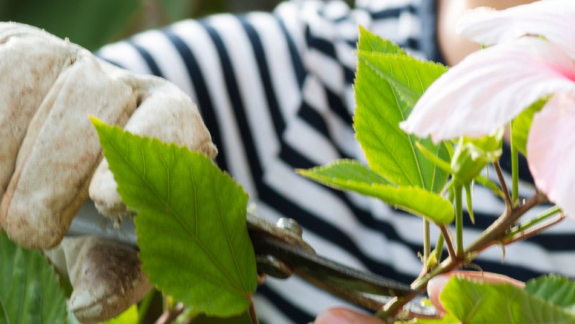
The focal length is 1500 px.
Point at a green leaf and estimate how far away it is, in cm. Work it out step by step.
Location: (185, 221)
Edges: (97, 119), (240, 312)
Size in the image = sqrt((240 - 97)^2 + (312 - 119)^2) = 240 px
Physical size: about 7.7 cm
Depth = focal length * physical size / size in the image = 1500 * 7.7 / 240 = 48.1 cm
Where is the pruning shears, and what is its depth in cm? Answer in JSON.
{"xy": [263, 231], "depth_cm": 49.5}
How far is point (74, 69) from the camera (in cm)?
52.5
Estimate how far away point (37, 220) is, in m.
0.509
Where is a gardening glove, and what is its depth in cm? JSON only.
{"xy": [35, 146], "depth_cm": 51.4}
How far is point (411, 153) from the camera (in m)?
0.495
